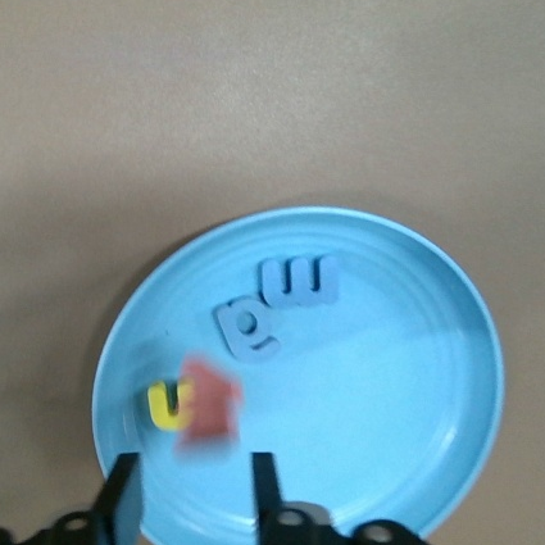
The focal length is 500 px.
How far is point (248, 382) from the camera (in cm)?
24.9
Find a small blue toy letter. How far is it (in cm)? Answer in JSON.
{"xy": [244, 319], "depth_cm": 23.9}
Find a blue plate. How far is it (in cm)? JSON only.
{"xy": [375, 395], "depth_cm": 25.6}
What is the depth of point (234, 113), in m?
0.223
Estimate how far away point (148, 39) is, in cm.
21.2
